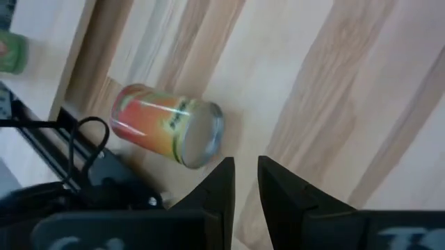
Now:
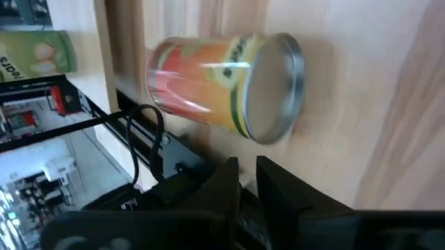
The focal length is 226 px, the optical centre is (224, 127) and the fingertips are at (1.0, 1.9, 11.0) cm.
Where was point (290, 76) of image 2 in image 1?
[213, 130]
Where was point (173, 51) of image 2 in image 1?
[138, 96]
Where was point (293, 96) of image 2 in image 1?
[213, 143]
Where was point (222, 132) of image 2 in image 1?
[156, 157]
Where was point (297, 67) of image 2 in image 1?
[219, 126]
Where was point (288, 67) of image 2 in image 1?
[213, 124]
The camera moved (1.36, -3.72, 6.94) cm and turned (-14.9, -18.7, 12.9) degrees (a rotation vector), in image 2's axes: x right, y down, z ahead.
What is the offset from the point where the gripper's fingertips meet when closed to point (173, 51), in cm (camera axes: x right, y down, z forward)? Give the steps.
In image 1: (138, 96)
Lens distortion: small
Without the rotation = (138, 96) rotated by (14.9, 18.7, -12.9) degrees = (202, 49)
Disparity in x = 202 - 173 = 29 px
Pixels from centre = 202 - 224 = -22 px
Depth = (focal length × move right - pixels from centre × move ahead) / disparity = (226 × 1.36 - (-22) × 6.94) / 29 = (307.36 - (-152.68)) / 29 = 460.04 / 29 = 15.9 cm
Right of the camera = (x - centre x) × depth / focal length = (173 - 224) × 15.9 / 226 = -3.6 cm
Down from the camera = (y - centre y) × depth / focal length = (51 - 127) × 15.9 / 226 = -5.3 cm
From the fingertips = (right, down, depth) - fingertips = (-3.6, -5.3, 15.9) - (1.0, 1.9, 11.0) = (-4.6, -7.2, 4.9) cm
Between the fingers? no
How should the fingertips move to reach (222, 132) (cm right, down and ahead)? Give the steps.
In image 1: (156, 157)
Lens distortion: small
Without the rotation = (156, 157) rotated by (14.9, 18.7, -12.9) degrees = (233, 104)
Disparity in y = 104 - 132 = -28 px
Pixels from centre = 104 - 127 = -23 px
Depth = (focal length × move down - pixels from centre × move ahead) / disparity = (226 × (-3.72) - (-23) × 6.94) / (-28) = (-840.72 - (-159.62)) / (-28) = -681.1 / (-28) = 24.3 cm
Right of the camera = (x - centre x) × depth / focal length = (222 - 224) × 24.3 / 226 = -0.2 cm
Down from the camera = (y - centre y) × depth / focal length = (132 - 127) × 24.3 / 226 = 0.5 cm
From the fingertips = (right, down, depth) - fingertips = (-0.2, 0.5, 24.3) - (1.0, 1.9, 11.0) = (-1.2, -1.4, 13.3) cm
Between the fingers? no
